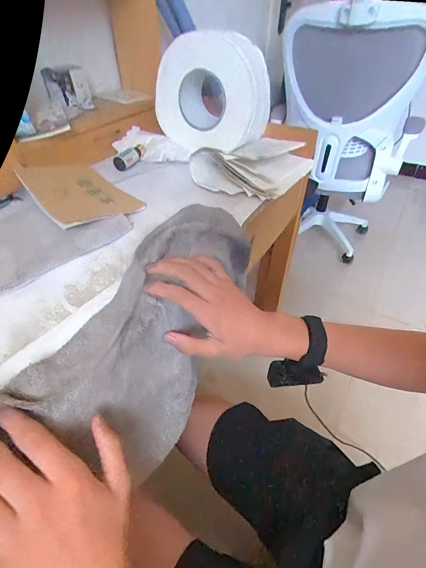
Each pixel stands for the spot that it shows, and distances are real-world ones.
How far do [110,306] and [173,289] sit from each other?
0.068 metres

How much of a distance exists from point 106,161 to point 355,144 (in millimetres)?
949

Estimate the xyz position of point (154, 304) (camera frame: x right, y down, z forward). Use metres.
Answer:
(-0.063, 0.022, 0.321)

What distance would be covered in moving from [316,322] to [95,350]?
26.1 centimetres

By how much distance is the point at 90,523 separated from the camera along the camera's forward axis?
21.1cm

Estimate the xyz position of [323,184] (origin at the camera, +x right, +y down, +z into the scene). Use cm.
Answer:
(44.5, -39.9, 119.3)

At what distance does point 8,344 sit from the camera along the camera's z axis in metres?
0.281

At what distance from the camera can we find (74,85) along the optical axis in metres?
0.586

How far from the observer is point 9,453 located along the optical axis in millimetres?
206

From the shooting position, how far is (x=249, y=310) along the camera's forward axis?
0.365 m

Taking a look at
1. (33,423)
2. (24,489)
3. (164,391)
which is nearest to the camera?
(24,489)

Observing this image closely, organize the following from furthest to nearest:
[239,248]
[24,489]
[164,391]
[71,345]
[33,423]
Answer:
[239,248] → [164,391] → [71,345] → [33,423] → [24,489]

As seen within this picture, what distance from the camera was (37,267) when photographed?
0.359 metres

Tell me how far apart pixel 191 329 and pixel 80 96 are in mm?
552

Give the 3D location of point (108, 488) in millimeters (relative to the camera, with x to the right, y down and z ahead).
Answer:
(-83, 161, 234)

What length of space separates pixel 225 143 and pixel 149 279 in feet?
1.569

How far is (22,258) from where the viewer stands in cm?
37.0

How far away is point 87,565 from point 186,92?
668 mm

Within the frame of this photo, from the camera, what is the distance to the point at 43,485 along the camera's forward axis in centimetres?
20.6

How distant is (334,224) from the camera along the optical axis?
157.7cm

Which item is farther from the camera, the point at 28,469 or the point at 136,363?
the point at 136,363

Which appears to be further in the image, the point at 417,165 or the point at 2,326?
the point at 417,165

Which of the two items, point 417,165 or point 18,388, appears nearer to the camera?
point 18,388
